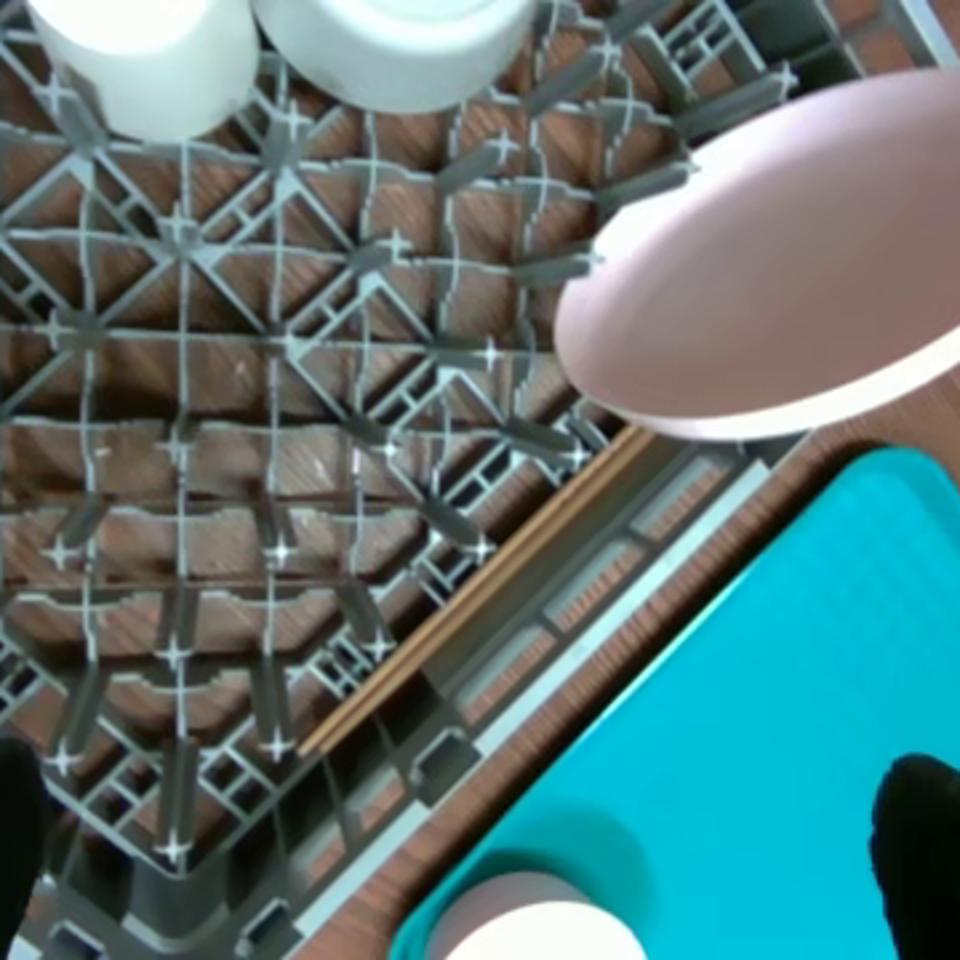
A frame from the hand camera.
Give me the side offset to the wooden stick, measured from the fingertips. (Unit: millimeters) Reply in plain English.

Best guess: 62 millimeters left.

how far forward must the claw go to be level with the wooden stick
(Unit: millimeters) Reply in plain English.

233 millimeters more.

